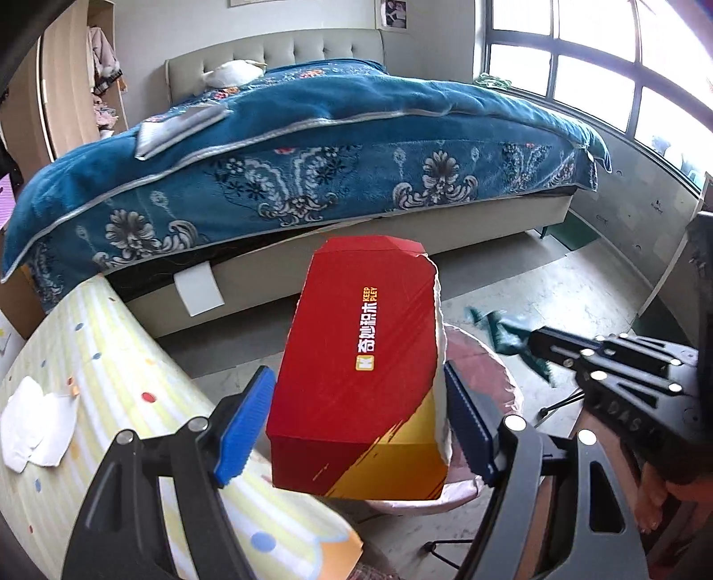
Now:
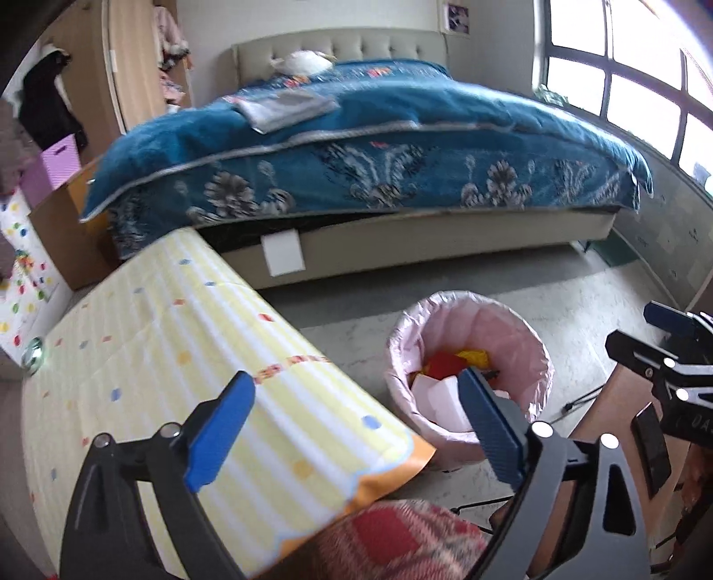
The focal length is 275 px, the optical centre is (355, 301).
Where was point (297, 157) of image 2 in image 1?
[191, 180]
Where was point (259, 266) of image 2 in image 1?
[177, 306]
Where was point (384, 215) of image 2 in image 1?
[303, 232]
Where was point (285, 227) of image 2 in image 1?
[196, 261]
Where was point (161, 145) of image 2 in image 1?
[57, 189]
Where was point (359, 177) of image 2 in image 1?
[265, 193]
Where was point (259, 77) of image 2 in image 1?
[190, 92]
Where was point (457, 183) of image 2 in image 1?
[386, 183]
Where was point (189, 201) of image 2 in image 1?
[93, 247]
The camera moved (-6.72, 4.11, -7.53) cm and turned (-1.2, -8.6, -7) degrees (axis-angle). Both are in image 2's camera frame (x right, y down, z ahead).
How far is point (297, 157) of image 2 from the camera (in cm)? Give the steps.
Same point in image 1: (191, 180)
Lens distortion: too large to triangulate
Estimated depth ≈ 43.2 cm
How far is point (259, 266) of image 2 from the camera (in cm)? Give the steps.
Same point in image 1: (177, 306)
Lens distortion: too large to triangulate
Estimated depth ≈ 61.0 cm
